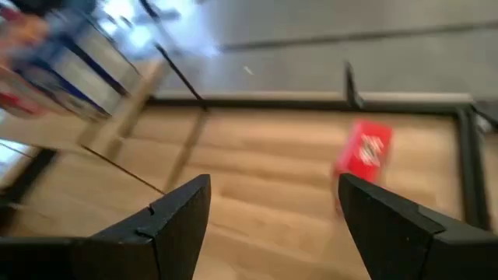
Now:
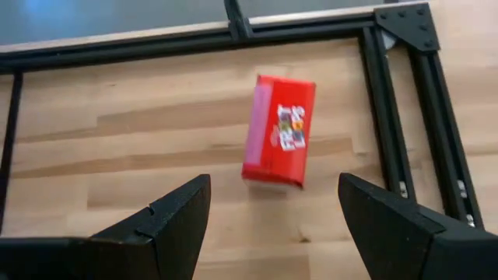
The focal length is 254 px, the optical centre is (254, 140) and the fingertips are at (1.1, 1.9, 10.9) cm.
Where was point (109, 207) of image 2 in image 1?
[234, 198]
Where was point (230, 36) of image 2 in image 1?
[345, 104]
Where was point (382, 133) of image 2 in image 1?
[467, 195]
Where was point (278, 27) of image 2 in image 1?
[384, 103]
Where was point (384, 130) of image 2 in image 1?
[468, 193]
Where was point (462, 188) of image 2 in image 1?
out of view
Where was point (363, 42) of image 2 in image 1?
[459, 123]
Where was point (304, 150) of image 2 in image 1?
[378, 171]
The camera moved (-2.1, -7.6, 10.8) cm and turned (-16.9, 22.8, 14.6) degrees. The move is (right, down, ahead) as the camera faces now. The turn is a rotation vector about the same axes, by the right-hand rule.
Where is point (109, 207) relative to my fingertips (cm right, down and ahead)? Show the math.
Match in image 1: (234, 198)
Lens distortion: small
With the camera's turn undone = (234, 198) rotated by (16.9, -22.8, -14.6) degrees = (133, 141)
Shift in y = 141 - 207 = -66 px
Pixels from centre = 141 - 140 = 1 px
Depth = (focal length × move down - pixels from centre × move ahead) / shift = (254 × (-7.6) - 1 × 10.8) / (-66) = (-1930.4 - 10.8) / (-66) = -1941.2 / (-66) = 29.4 cm
Right of the camera ≈ -17.0 cm
Down from the camera ≈ 7.9 cm
From the fingertips = (right, down, depth) - fingertips = (-17.0, 7.9, 29.4) - (1.1, 1.9, 10.9) = (-18.1, 6.0, 18.5) cm
Is that point where the fingertips would close? no
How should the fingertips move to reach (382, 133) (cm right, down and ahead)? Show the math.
Match in image 1: (467, 195)
Lens distortion: small
With the camera's turn undone = (467, 195) rotated by (16.9, -22.8, -14.6) degrees = (331, 82)
Shift in x = 331 - 382 = -51 px
Pixels from centre = 331 - 254 = 77 px
Depth = (focal length × move right - pixels from centre × move ahead) / shift = (254 × (-2.1) - 77 × 10.8) / (-51) = (-533.4 - 831.6) / (-51) = -1365 / (-51) = 26.8 cm
Right of the camera = (x - centre x) × depth / focal length = (382 - 254) × 26.8 / 254 = 13.5 cm
Down from the camera = (y - centre y) × depth / focal length = (133 - 140) × 26.8 / 254 = -0.7 cm
From the fingertips = (right, down, depth) - fingertips = (13.5, -0.7, 26.8) - (1.1, 1.9, 10.9) = (12.4, -2.6, 15.9) cm
Is that point where the fingertips would close? no
